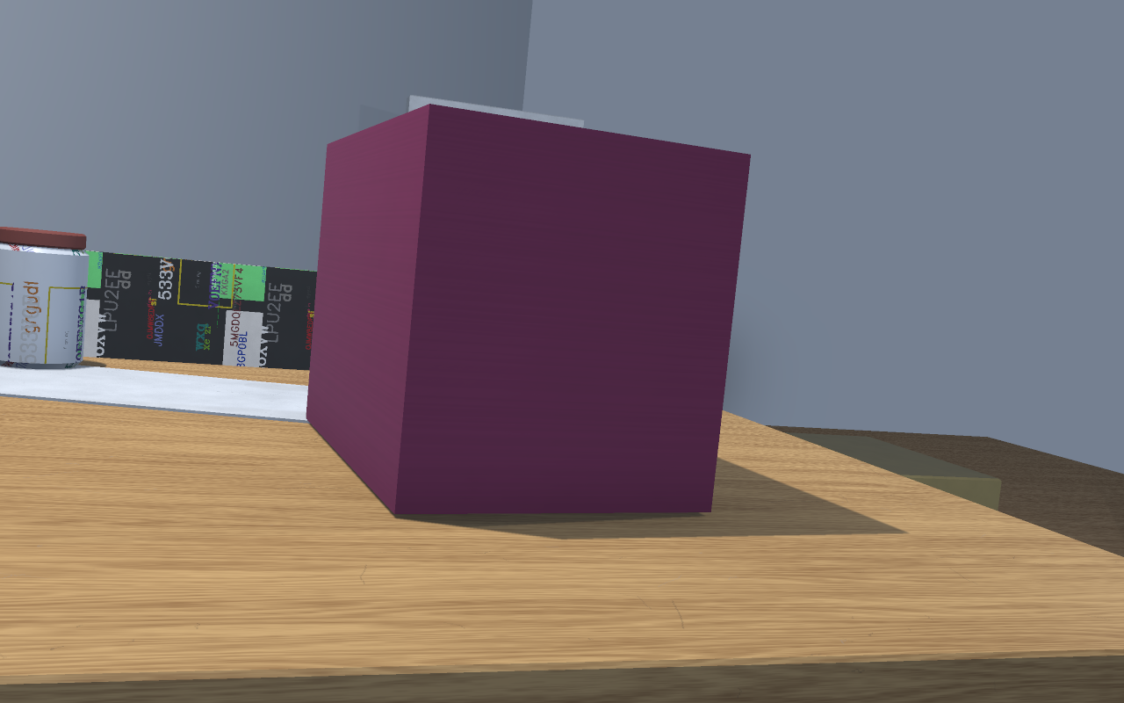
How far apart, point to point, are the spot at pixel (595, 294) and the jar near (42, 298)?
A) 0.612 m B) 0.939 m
A
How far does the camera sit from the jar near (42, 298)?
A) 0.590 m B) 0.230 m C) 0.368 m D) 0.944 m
D
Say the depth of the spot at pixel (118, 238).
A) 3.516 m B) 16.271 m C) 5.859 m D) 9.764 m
A
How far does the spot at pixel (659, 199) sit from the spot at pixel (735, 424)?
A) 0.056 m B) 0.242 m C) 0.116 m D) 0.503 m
D
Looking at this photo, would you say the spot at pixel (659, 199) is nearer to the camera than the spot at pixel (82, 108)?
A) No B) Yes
B
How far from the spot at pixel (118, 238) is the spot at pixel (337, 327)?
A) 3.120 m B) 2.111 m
A
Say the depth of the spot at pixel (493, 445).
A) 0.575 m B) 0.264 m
A
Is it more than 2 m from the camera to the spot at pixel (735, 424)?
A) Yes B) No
B
